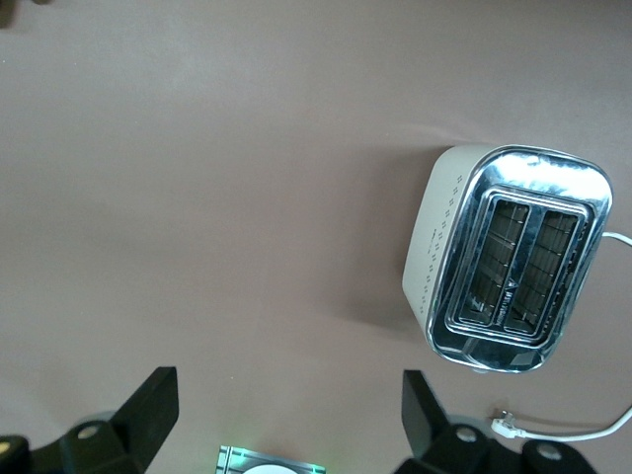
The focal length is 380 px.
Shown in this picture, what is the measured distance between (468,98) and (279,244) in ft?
1.129

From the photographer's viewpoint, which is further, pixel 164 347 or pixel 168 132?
pixel 164 347

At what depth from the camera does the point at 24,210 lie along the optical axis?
592 mm

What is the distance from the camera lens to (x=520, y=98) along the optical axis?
1.736ft

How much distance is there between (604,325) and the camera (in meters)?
0.605

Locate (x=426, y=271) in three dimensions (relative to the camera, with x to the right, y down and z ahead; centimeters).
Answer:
(12.9, 3.9, 46.0)

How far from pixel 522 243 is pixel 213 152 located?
0.424 metres

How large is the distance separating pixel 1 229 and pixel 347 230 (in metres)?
0.546

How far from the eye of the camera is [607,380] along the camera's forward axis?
62.8cm

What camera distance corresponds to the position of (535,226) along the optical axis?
39.2 cm

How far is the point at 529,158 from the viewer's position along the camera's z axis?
0.376 metres

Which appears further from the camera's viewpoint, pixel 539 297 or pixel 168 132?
pixel 168 132

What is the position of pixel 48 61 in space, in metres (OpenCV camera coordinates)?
(-0.383, -0.252, 0.538)

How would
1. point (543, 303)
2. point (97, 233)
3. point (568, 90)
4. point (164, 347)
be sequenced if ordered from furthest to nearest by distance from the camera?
1. point (164, 347)
2. point (97, 233)
3. point (568, 90)
4. point (543, 303)

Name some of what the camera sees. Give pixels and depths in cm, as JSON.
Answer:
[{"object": "toaster", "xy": [510, 257], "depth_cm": 40.7}]

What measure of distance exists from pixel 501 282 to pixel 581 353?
33.3cm

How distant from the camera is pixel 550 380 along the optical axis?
0.632 meters

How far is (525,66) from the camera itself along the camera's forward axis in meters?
0.519
